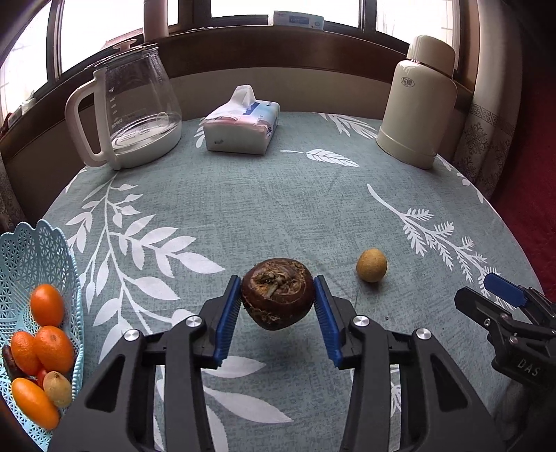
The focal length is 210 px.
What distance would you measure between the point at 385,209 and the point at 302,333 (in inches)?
6.45

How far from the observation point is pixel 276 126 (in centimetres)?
35.2

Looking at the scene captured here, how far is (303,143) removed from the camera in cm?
32.4

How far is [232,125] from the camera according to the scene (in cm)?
26.2

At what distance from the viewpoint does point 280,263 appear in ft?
0.384

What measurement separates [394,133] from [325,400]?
38.6 centimetres

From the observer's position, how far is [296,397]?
0.331 feet

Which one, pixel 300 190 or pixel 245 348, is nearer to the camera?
pixel 245 348

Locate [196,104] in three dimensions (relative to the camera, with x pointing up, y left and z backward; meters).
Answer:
(0.301, 0.191, -0.432)

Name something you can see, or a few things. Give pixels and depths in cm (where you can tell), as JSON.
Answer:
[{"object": "cream thermos", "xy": [419, 104], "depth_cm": 24.3}, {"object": "dark brown round fruit", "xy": [278, 294], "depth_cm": 10.2}, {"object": "tissue pack", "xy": [242, 127], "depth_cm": 26.3}, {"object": "light blue lattice basket", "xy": [35, 243]}, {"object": "small yellow-brown fruit", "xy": [371, 265], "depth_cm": 14.9}, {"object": "glass jug", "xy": [139, 111]}]

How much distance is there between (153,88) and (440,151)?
0.987 metres

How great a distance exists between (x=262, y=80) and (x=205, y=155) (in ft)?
0.985

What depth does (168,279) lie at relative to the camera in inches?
6.00

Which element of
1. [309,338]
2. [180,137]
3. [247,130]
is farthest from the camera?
[180,137]

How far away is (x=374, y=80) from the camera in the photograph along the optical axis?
45.2 centimetres

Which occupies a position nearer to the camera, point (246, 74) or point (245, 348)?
point (245, 348)

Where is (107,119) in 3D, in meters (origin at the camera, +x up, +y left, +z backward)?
(0.160, 0.247, -0.211)

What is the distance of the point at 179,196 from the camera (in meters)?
0.216
